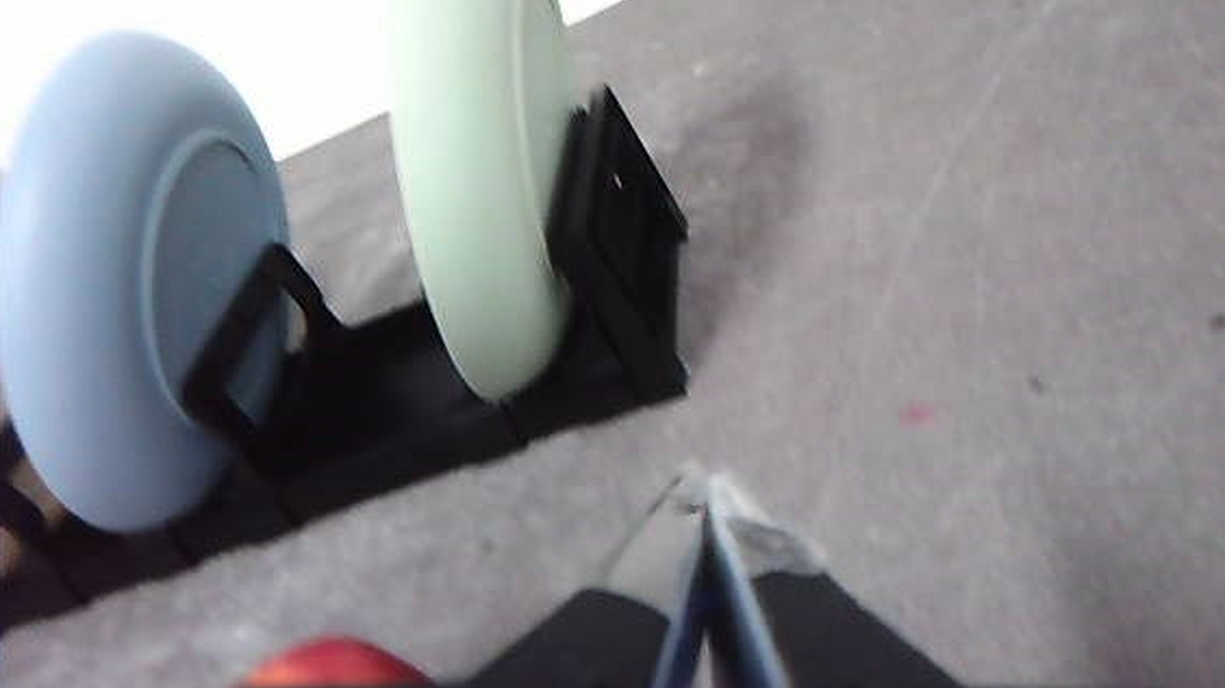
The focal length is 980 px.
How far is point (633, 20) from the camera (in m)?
0.713
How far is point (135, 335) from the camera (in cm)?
34.5
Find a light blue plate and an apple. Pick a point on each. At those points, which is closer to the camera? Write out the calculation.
Light blue plate: at (140, 276), depth ~ 34.5 cm
Apple: at (333, 667), depth ~ 24.6 cm
Compare the depths: 24.6 < 34.5
Closer to the camera: apple
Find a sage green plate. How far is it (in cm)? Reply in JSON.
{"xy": [485, 118], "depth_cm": 28.9}
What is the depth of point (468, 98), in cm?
28.5
